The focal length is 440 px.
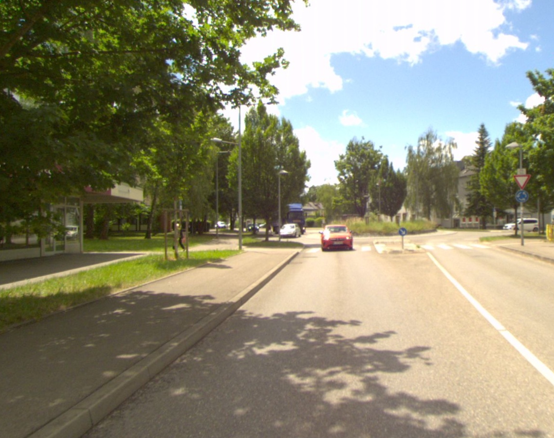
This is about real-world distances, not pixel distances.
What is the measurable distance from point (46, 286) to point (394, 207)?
180 ft

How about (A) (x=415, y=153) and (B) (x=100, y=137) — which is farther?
(A) (x=415, y=153)

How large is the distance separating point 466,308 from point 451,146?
2691 inches

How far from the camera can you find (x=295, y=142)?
3247 centimetres

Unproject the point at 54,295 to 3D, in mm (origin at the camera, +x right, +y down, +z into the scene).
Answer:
(-4663, 1661, 10417)

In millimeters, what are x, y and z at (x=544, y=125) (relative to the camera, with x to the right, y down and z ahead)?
(15004, -5230, 22284)

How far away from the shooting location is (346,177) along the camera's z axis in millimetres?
78008

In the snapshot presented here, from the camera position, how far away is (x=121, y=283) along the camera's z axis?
38.2 feet

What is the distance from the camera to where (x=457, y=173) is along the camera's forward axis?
6504 cm

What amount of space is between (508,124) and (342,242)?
19818 millimetres

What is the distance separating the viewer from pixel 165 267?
14866 mm

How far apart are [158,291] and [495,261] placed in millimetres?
11855

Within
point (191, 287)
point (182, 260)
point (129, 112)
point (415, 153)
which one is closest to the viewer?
point (129, 112)

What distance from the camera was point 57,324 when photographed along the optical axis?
735cm

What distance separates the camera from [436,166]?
224 feet

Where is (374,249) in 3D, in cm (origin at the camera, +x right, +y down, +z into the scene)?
(563, 173, 2398)

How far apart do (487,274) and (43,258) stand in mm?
18471

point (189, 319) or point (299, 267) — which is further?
point (299, 267)

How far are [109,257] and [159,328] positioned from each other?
1604cm

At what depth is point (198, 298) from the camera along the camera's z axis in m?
9.30

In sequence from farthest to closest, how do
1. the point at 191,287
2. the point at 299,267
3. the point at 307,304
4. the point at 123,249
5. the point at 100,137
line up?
the point at 123,249, the point at 299,267, the point at 191,287, the point at 307,304, the point at 100,137

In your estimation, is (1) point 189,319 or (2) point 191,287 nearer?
(1) point 189,319

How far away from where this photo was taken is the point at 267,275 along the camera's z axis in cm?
1284
